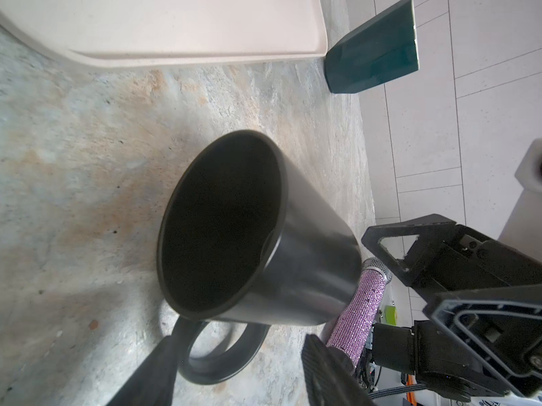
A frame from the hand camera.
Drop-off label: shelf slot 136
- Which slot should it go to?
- Shelf slot 136
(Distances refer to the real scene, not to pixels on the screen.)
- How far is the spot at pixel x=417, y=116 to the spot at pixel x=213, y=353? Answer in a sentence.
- The distance of the spot at pixel x=417, y=116 from the spot at pixel x=213, y=353 is about 0.640 metres.
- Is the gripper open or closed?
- The gripper is open, with its two fingers apart.
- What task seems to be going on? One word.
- Grasping
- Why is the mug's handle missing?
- It isn't missing; the mug has a curved handle.
